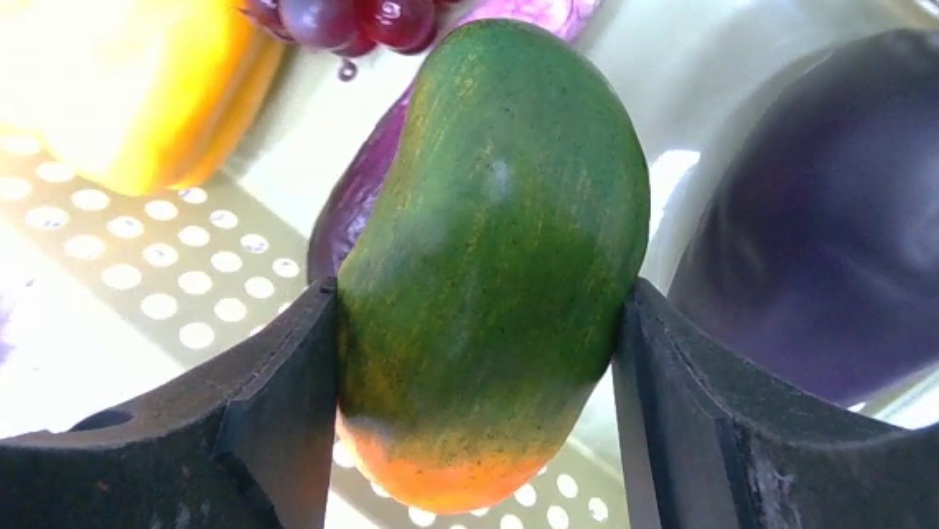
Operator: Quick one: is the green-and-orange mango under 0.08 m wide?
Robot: Yes
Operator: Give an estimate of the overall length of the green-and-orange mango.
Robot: Approximately 0.094 m
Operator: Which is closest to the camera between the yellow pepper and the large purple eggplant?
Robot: The large purple eggplant
